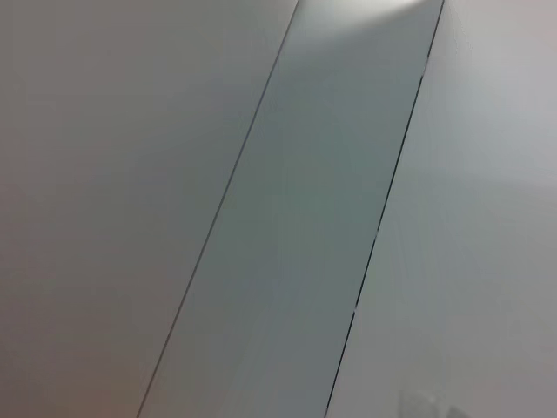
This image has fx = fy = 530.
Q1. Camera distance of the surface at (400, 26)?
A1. Looks like 95.8 cm.

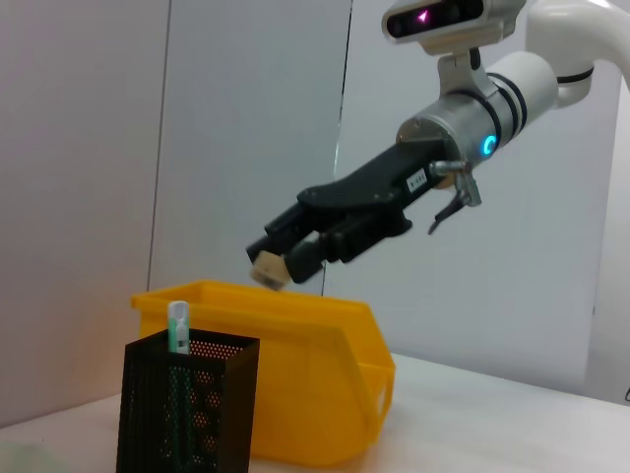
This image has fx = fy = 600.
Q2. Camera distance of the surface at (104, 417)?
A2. Looks like 56.3 cm.

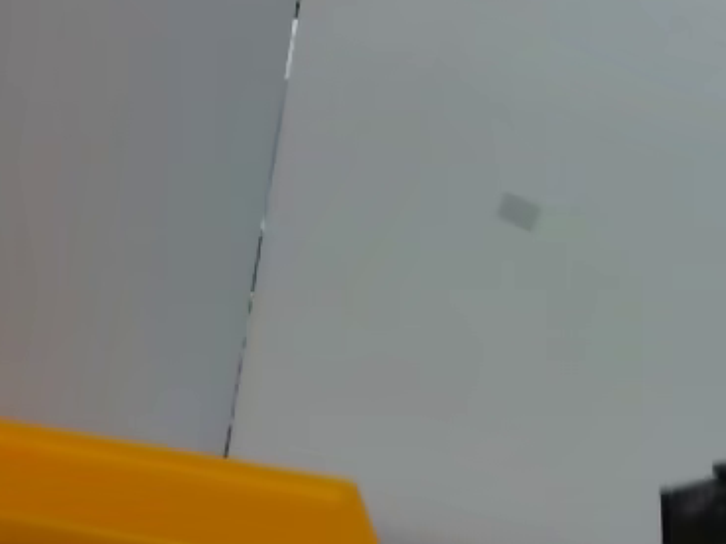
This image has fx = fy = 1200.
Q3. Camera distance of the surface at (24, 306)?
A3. Looks like 67.9 cm.

